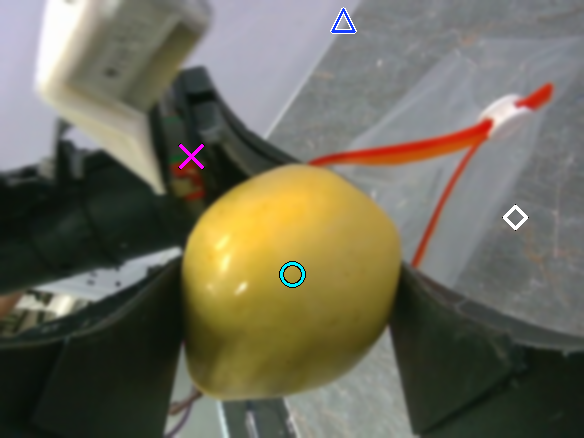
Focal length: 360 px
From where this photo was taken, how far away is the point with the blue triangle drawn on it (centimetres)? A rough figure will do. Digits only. 60
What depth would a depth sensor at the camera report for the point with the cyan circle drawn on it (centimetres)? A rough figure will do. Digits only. 10
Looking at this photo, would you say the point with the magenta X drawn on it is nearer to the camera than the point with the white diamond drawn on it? yes
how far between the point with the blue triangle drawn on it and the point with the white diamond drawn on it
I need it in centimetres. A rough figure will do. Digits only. 46
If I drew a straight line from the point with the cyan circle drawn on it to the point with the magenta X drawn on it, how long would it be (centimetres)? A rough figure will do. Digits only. 6
